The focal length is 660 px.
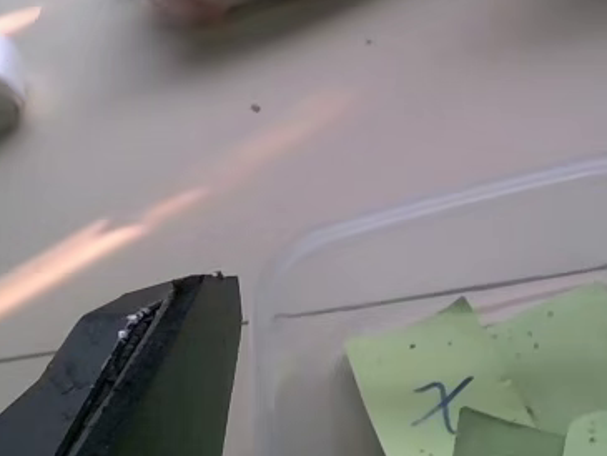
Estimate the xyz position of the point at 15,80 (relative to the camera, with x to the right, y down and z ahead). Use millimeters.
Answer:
(-167, -86, 407)

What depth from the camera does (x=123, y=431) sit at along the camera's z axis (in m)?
0.062

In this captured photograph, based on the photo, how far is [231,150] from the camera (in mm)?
328

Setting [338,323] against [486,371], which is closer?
[486,371]

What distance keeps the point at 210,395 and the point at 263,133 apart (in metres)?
0.251

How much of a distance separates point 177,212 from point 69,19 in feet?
0.700

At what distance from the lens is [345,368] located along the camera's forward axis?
23.2cm

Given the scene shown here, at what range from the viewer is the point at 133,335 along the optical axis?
7.4cm

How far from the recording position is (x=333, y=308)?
24.9cm

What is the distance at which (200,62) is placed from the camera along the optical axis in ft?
1.245

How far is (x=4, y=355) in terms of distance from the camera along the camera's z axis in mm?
290

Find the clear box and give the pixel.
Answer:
(514, 222)

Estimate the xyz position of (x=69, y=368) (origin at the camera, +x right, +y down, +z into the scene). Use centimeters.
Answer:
(-2.4, 1.4, 6.9)

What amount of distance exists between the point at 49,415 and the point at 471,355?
0.176 m

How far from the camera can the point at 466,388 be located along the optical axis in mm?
210

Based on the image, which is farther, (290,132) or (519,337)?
(290,132)

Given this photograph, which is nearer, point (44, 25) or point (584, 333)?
point (584, 333)

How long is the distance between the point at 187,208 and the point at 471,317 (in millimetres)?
145
